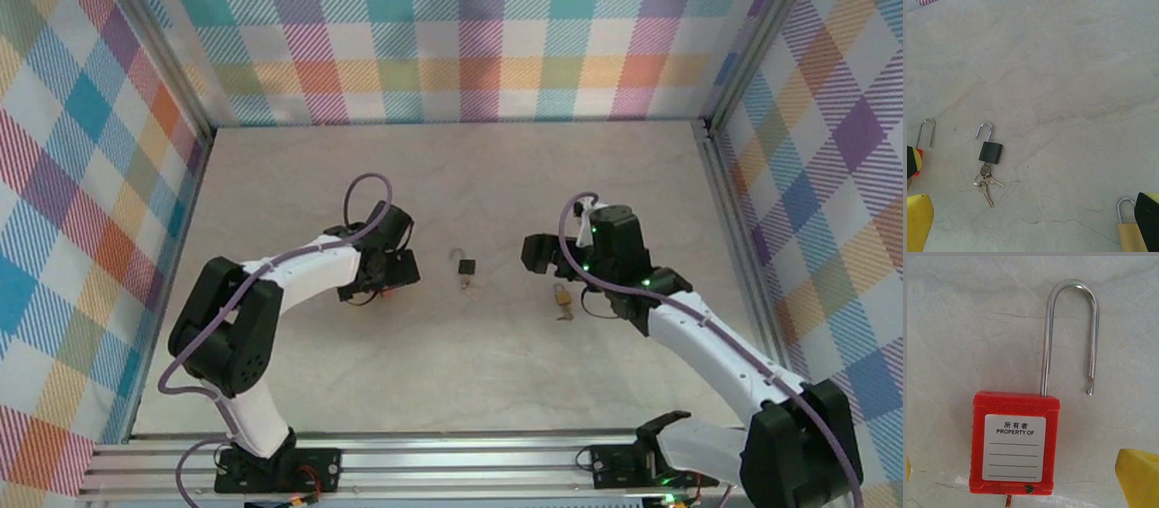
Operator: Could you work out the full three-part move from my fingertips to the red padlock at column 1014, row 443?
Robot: 0.1 centimeters to the right, then 0.8 centimeters up, then 0.2 centimeters forward
